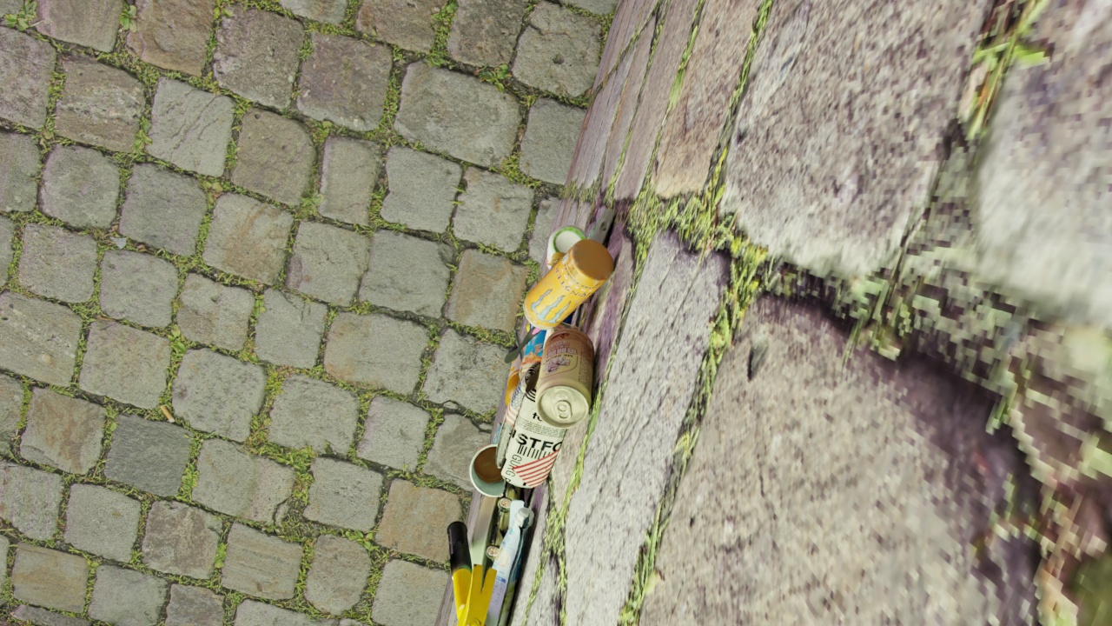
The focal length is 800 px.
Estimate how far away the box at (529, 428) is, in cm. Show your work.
Edges: (538, 364), (503, 478)
Actual size: about 15.0 cm
Apparent size = sqrt((538 - 503)^2 + (478 - 364)^2) = 119 px
Distance = focal length * actual size / apparent size = 800 * 15.0 / 119 = 100.8 cm
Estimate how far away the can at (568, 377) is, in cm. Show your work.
Edges: (575, 327), (559, 427)
Actual size: about 11.0 cm
Apparent size = sqrt((575 - 559)^2 + (427 - 327)^2) = 101 px
Distance = focal length * actual size / apparent size = 800 * 11.0 / 101 = 87.1 cm
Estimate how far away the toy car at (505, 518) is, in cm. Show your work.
Edges: (514, 486), (485, 556)
Actual size: about 10.9 cm
Apparent size = sqrt((514 - 485)^2 + (556 - 486)^2) = 76 px
Distance = focal length * actual size / apparent size = 800 * 10.9 / 76 = 114.7 cm
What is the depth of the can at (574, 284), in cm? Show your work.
Edges: (529, 323), (605, 247)
Actual size: about 13.4 cm
Apparent size = sqrt((605 - 529)^2 + (323 - 247)^2) = 107 px
Distance = focal length * actual size / apparent size = 800 * 13.4 / 107 = 100.2 cm
